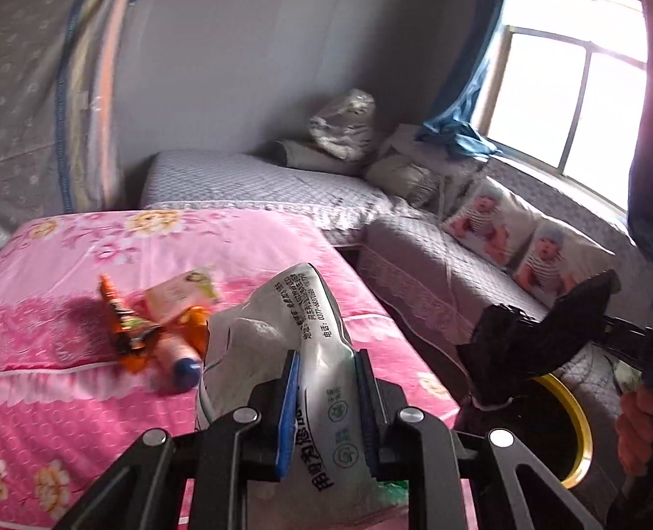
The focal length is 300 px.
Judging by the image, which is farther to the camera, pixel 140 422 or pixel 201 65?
pixel 201 65

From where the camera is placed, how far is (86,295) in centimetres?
31.6

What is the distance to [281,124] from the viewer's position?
1.882 m

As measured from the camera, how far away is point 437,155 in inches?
67.69

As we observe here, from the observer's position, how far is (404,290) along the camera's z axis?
113.9 cm

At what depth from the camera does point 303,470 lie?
0.268 feet

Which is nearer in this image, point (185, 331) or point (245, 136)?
point (185, 331)

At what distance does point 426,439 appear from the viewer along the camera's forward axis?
66 mm

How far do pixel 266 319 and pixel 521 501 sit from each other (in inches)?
4.94

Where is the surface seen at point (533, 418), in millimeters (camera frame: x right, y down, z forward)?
(394, 287, 415)

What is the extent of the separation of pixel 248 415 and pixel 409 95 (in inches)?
105.03

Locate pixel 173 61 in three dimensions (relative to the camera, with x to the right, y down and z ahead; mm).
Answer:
(-896, -1214, 1302)

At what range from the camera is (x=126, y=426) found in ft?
0.652

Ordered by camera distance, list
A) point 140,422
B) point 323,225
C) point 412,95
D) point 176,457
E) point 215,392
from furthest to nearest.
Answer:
point 412,95, point 323,225, point 140,422, point 215,392, point 176,457

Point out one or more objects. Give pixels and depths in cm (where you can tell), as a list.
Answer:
- pink bed (60, 404)
- white-and-green snack bag (310, 355): 11.5 cm

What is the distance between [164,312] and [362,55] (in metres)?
2.253

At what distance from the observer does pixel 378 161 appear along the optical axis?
193.7 cm

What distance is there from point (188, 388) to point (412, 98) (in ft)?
8.626
